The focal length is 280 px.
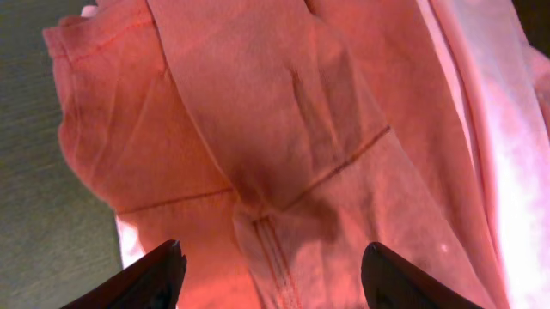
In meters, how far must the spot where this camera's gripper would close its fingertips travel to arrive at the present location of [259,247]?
0.025

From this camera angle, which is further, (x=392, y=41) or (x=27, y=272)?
(x=27, y=272)

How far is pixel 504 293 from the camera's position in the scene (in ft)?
0.428

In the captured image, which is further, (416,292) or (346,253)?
(346,253)

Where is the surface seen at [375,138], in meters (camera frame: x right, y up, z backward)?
(0.040, 0.006, -0.107)

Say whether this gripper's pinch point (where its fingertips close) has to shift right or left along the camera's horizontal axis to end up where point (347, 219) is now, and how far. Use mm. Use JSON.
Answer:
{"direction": "right", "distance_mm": 30}

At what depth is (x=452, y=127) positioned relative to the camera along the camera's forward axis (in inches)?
5.16

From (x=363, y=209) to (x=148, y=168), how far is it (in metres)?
0.100

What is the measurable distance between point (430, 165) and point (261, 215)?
0.082m

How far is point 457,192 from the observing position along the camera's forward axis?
5.05 inches

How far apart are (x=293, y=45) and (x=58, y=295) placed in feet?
0.618

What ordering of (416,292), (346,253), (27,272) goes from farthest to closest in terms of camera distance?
(27,272) → (346,253) → (416,292)

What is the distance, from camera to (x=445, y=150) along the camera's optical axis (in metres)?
0.130

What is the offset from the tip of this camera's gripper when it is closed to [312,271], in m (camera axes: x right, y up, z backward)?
(0.017, -0.014, -0.020)

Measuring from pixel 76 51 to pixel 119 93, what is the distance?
0.098ft

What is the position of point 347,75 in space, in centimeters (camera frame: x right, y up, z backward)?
(3.0, 3.2, -11.3)

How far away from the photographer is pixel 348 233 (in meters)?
0.110

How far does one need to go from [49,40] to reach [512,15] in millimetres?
282

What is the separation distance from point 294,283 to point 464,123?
117mm

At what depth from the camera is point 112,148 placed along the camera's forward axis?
0.136 metres

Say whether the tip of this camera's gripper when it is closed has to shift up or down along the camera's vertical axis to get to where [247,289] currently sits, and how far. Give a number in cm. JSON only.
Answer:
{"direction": "down", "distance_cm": 3.0}

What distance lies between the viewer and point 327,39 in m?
0.117

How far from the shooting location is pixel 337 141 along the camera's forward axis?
0.358 ft

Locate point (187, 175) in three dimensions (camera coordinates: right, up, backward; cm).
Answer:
(-4.1, -1.0, -13.4)

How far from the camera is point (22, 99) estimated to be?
0.557ft

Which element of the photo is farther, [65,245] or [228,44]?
[65,245]

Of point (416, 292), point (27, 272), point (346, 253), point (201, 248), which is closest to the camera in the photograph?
point (416, 292)
